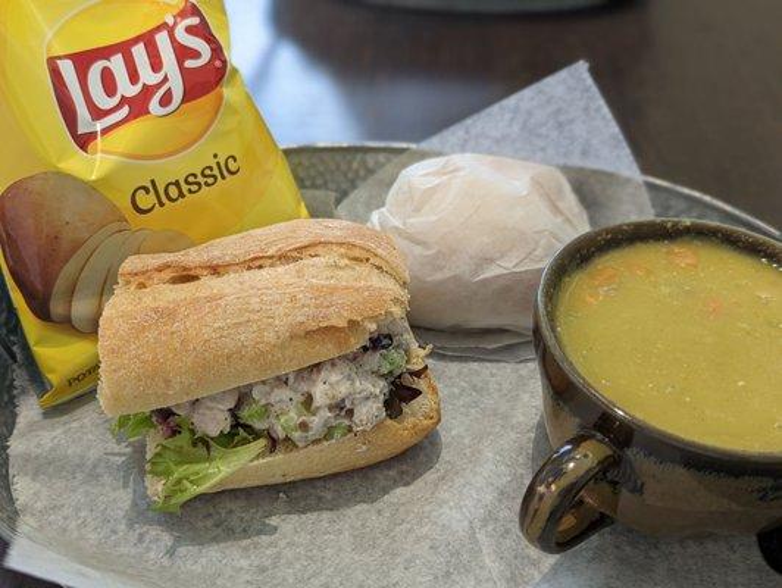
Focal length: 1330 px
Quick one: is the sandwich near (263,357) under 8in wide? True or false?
true

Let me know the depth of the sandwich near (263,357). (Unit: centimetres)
46.0cm

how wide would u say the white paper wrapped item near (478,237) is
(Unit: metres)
0.078m

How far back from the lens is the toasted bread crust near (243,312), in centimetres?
46.6cm

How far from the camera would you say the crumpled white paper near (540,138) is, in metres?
0.610m

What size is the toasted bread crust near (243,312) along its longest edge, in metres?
0.109m

